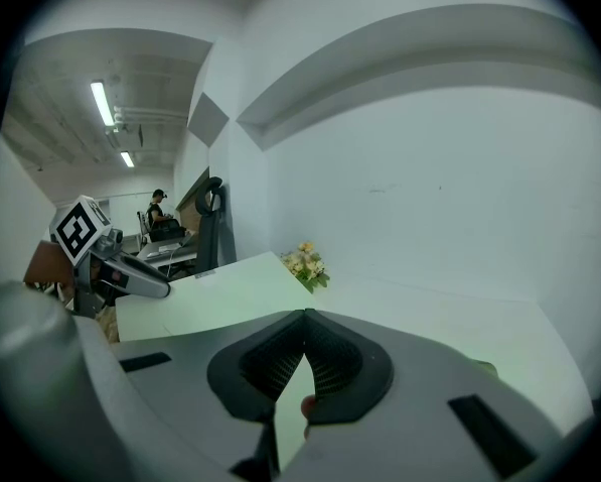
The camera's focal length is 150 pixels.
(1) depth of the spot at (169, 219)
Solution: The spot at (169, 219) sits about 1.860 m away.
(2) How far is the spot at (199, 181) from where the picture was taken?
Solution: That's 1.463 m.
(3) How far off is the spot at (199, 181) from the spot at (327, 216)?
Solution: 1.637 m or so.
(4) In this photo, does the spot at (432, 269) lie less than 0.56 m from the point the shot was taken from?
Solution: yes
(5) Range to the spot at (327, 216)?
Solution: That's 0.545 m.
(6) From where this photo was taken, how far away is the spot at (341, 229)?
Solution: Looks like 0.515 m.
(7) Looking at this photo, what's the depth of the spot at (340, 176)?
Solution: That's 0.476 m.
